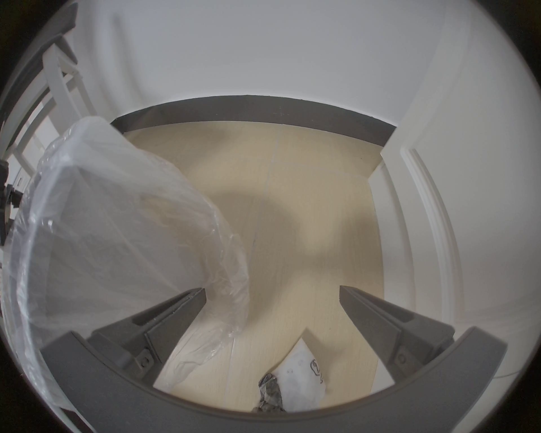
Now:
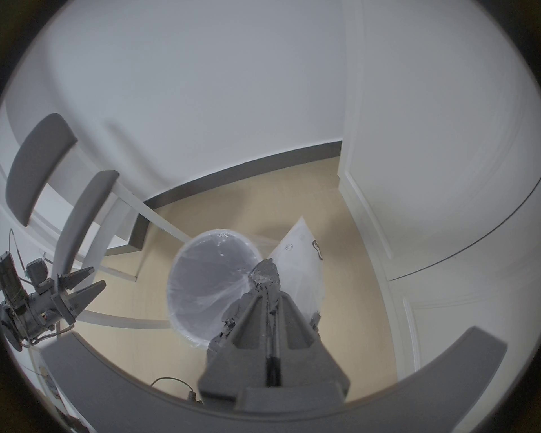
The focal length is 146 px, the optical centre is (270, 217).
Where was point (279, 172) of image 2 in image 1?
[291, 128]
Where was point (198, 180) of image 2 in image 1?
[181, 103]
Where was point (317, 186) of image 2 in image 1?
[340, 164]
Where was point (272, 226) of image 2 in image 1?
[245, 191]
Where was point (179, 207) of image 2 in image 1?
[149, 133]
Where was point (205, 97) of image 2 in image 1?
out of view
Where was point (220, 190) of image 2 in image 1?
[203, 126]
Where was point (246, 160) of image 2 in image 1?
[252, 94]
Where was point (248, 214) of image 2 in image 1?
[219, 162]
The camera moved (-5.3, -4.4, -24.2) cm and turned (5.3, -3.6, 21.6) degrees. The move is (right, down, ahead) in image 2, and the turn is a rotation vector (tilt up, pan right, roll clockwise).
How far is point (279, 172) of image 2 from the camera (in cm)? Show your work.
In image 1: (291, 128)
Lens distortion: too large to triangulate
Estimated depth ≈ 70.8 cm
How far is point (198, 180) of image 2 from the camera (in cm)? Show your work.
In image 1: (181, 103)
Lens distortion: too large to triangulate
Estimated depth ≈ 69.3 cm
